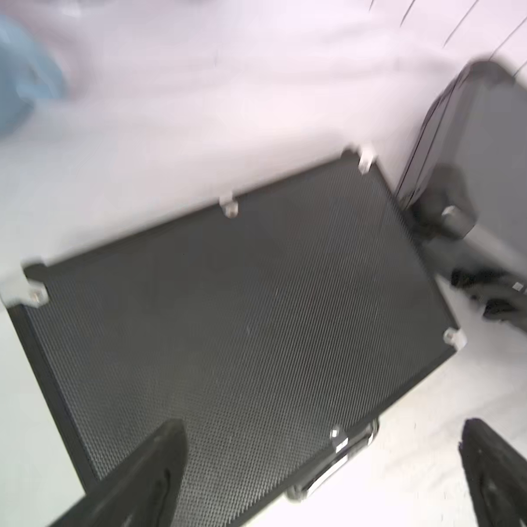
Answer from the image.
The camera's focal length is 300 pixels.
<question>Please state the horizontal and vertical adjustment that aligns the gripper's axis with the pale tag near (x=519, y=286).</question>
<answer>Right: 19.5 cm; down: 5.4 cm</answer>
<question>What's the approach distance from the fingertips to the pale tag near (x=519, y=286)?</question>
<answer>17.2 cm</answer>
